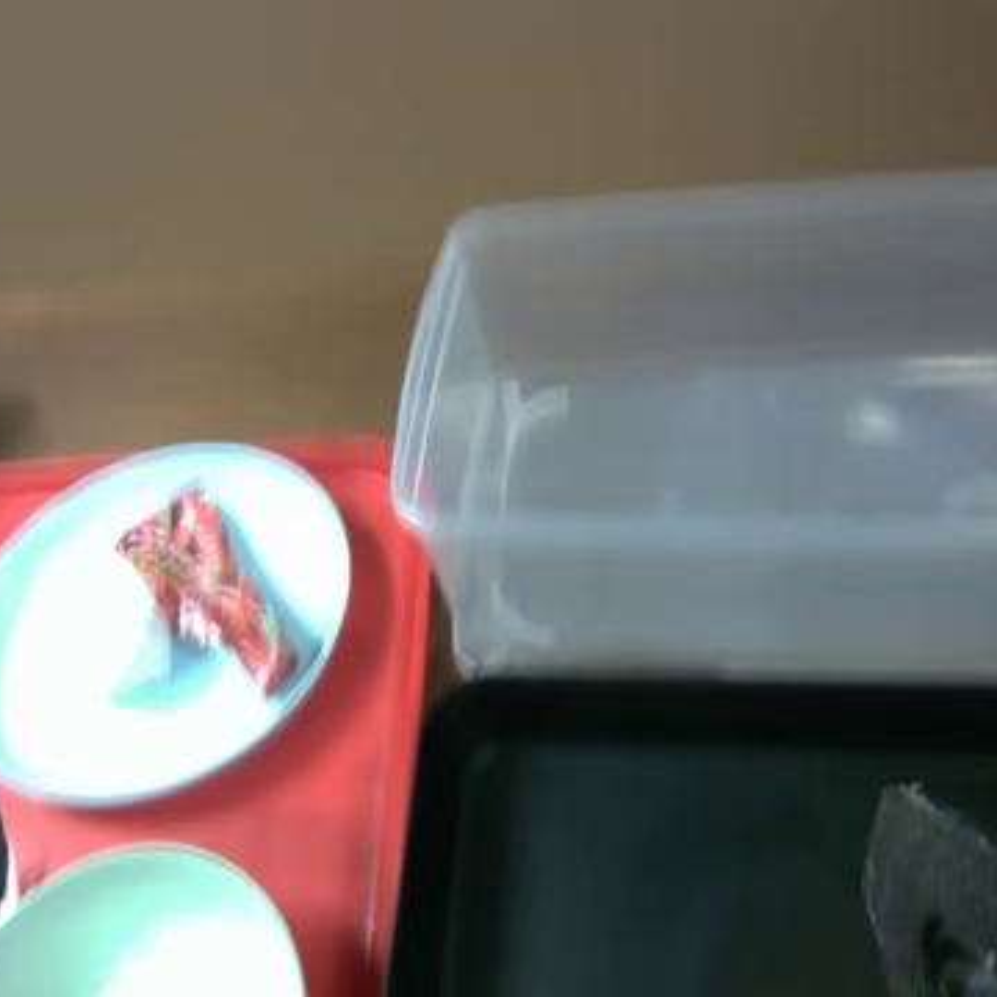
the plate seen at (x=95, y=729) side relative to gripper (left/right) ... left
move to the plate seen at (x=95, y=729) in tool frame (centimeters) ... left: 14.7, then down: 17.9, then forward: 23.5
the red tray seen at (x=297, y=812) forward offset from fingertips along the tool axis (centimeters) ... 19.3
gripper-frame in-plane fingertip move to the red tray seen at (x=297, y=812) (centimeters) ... left: 5.4, then down: 18.5
